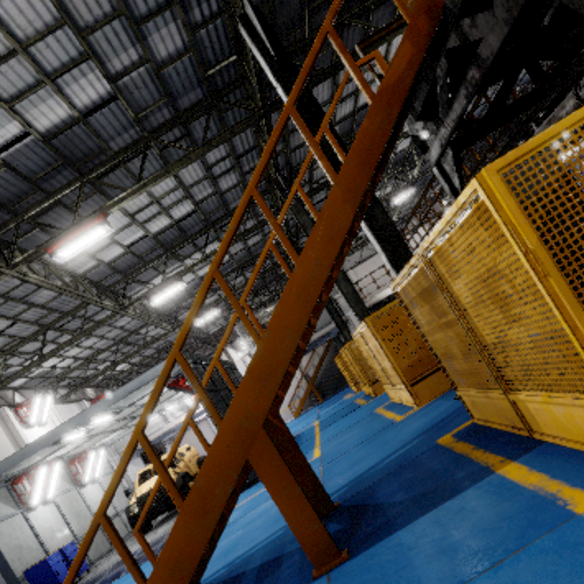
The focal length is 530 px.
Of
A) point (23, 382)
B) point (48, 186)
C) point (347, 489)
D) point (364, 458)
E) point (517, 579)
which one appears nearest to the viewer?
point (517, 579)

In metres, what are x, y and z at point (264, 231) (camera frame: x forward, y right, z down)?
(26.37, -1.31, -2.72)

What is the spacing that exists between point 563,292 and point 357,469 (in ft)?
19.9

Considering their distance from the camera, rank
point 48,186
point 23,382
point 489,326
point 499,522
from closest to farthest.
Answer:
1. point 499,522
2. point 489,326
3. point 48,186
4. point 23,382

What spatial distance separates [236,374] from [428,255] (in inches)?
767

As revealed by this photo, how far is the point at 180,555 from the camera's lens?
494 centimetres

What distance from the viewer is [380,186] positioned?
31241 mm

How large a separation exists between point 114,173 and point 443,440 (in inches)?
454

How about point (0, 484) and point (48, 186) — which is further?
point (0, 484)

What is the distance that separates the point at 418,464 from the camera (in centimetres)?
664

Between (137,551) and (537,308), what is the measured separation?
1434 cm

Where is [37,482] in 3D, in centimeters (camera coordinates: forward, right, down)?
(1724, -859, 651)

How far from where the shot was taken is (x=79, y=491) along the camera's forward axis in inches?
818

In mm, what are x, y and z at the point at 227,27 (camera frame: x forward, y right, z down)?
(12501, -1352, -5559)

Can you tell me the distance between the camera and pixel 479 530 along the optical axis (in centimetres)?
379

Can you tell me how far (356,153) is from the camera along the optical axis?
5.56 metres

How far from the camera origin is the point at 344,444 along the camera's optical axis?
39.8 feet

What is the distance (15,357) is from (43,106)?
14539 mm

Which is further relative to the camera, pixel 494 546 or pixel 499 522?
pixel 499 522

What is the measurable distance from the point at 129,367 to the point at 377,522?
109ft

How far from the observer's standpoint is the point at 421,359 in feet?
37.0

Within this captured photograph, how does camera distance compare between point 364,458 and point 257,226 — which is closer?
point 364,458

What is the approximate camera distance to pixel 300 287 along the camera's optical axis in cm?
535
